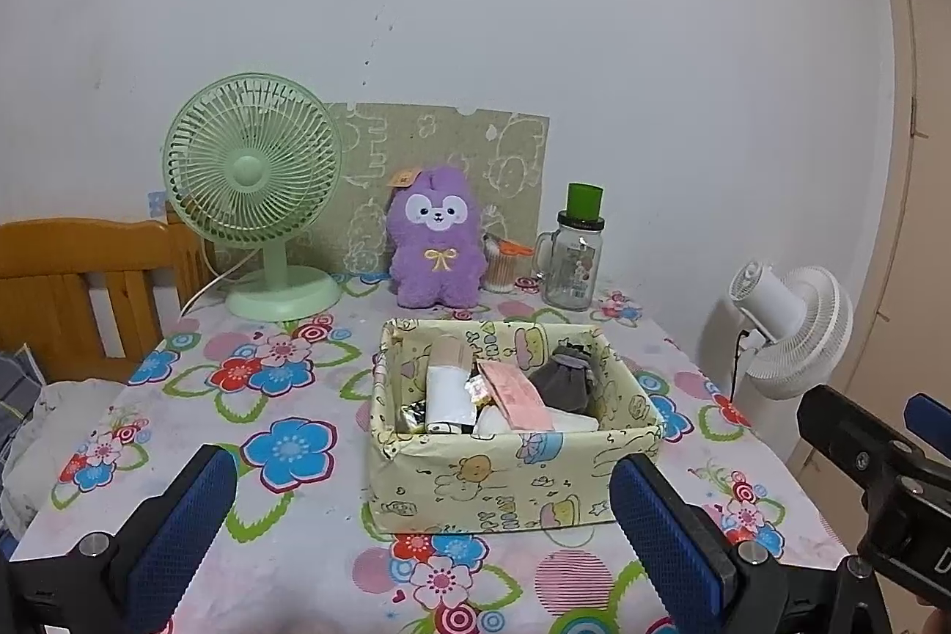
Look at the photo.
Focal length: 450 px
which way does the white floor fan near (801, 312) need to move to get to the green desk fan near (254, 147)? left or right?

left

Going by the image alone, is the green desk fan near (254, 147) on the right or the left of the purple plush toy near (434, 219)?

left

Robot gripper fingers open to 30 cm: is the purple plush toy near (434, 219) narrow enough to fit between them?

yes

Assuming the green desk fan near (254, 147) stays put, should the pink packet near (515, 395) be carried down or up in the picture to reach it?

up

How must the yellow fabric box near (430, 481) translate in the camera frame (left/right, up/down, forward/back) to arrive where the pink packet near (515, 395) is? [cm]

6.7 cm right, 4.0 cm up, 7.5 cm forward

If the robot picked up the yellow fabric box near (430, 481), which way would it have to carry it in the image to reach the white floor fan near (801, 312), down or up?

up

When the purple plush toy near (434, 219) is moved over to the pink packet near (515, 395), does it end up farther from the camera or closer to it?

closer

